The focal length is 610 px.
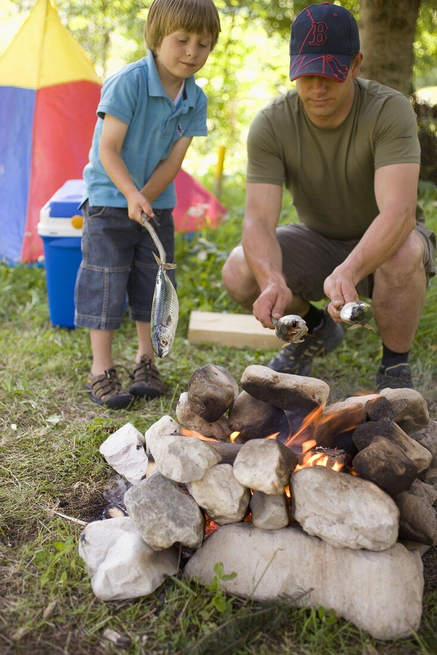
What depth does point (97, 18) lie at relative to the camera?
8.28 meters

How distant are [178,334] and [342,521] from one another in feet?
6.77

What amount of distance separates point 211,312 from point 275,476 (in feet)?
7.27

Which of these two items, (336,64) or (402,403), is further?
(336,64)

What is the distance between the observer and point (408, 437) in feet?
5.93

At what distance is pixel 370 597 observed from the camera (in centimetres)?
146

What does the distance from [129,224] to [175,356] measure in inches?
31.4

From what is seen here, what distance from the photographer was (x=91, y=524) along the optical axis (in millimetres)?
1651

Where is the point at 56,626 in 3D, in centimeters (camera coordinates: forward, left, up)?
(144, 38, -71)

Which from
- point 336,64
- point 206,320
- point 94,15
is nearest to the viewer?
point 336,64

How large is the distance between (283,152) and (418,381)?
4.14 ft

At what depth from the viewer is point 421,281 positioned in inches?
101

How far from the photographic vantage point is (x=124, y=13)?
24.2 feet

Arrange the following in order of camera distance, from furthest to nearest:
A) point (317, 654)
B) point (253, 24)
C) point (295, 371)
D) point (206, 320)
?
point (253, 24) → point (206, 320) → point (295, 371) → point (317, 654)

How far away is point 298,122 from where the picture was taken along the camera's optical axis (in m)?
2.60

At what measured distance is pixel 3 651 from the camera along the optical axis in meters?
1.36

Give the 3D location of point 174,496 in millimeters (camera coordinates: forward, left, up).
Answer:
(1625, 118, -451)

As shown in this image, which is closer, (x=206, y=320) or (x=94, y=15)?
(x=206, y=320)

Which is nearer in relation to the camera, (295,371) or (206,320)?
(295,371)

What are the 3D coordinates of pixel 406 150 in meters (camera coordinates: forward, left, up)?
(2.38, -0.73, 0.69)

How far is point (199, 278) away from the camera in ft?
13.4

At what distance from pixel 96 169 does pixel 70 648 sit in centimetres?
189

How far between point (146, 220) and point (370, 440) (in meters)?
1.21
